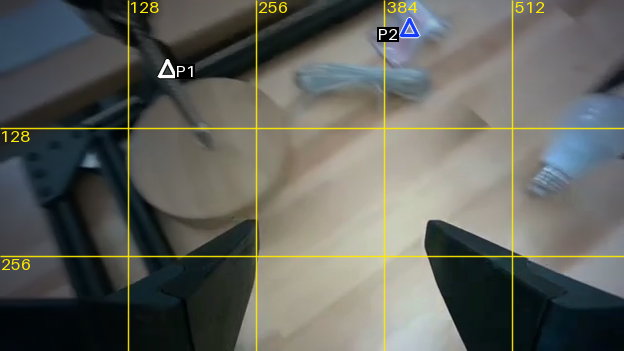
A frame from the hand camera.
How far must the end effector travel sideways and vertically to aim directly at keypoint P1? Approximately 9.8 centimetres left and 5.3 centimetres up.
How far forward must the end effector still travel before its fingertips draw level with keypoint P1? Looks like 10.1 centimetres.
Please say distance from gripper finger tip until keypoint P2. Around 30.5 centimetres, I'd say.
